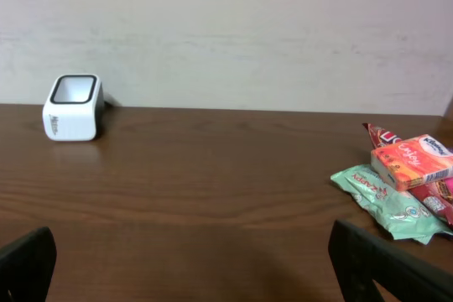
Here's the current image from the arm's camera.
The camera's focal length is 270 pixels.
**Need to know: does aligning with the orange box located at (412, 163) require a leftward move of the jaws?**
no

**Is the red snack packet located at (433, 193) less than 200 millimetres away from the gripper tips or not?**
no

**Along the gripper's pointing direction, would the green packet located at (393, 206) lie beyond a 100 millimetres advance?**
yes

**Tell me which way, left or right, the TCP should go for the green packet located at (393, 206).**
right

**Robot, how far forward along the gripper's pointing direction is the orange box located at (412, 163) from your fingertips?**
214 millimetres

